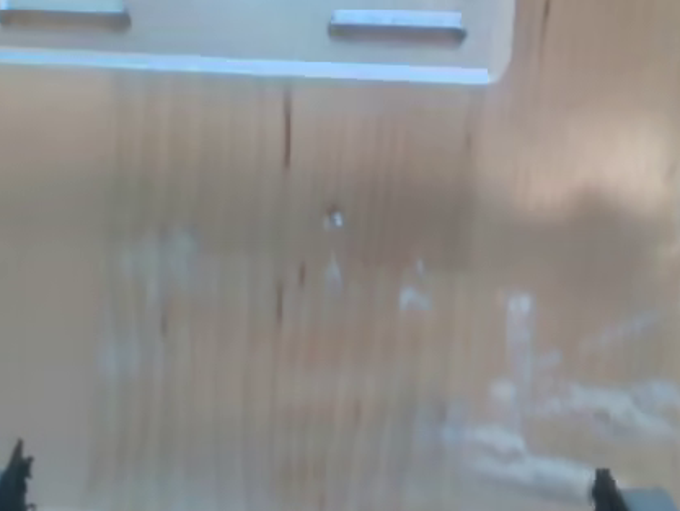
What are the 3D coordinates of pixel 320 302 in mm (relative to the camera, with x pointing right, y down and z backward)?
(-5, 11, -232)

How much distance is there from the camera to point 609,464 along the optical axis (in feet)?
0.766

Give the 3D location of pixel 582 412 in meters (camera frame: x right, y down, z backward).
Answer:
(0.056, 0.036, -0.233)

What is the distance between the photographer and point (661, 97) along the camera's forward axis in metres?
0.229

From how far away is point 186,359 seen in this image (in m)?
0.234

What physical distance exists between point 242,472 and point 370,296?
0.052 m

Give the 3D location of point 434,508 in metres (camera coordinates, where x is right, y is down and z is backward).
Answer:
(0.022, 0.059, -0.234)

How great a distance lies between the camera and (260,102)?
0.753 ft

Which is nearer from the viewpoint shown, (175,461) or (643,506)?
(643,506)

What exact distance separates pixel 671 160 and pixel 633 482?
0.244 ft

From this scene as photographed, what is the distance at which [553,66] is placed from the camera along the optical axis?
0.229 metres

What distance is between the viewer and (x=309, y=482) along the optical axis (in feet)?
0.770

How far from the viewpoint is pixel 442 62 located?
22.3 centimetres

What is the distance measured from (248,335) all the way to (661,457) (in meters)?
0.099

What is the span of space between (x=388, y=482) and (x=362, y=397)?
0.021m

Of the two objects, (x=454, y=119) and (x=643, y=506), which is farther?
(x=454, y=119)

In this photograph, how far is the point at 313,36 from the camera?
0.224m

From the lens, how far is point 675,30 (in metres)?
0.228

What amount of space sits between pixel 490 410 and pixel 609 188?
0.058 m
